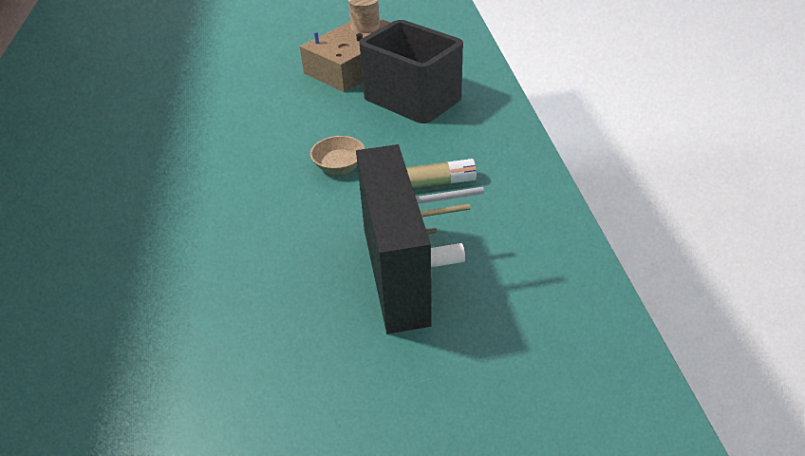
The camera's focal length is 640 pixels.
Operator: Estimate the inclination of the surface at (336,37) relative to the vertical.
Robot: ~90°
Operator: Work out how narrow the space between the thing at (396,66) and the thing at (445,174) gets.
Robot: ~9 cm
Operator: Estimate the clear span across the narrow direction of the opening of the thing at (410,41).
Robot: ~6 cm
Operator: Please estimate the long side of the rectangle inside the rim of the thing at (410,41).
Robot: ~8 cm
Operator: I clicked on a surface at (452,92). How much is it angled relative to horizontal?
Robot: ~90°
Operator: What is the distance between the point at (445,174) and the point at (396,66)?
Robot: ~15 cm
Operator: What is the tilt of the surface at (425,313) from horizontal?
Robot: ~90°
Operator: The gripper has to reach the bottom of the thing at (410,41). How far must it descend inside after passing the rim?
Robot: ~6 cm
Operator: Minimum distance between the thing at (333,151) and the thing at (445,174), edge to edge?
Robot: ~4 cm
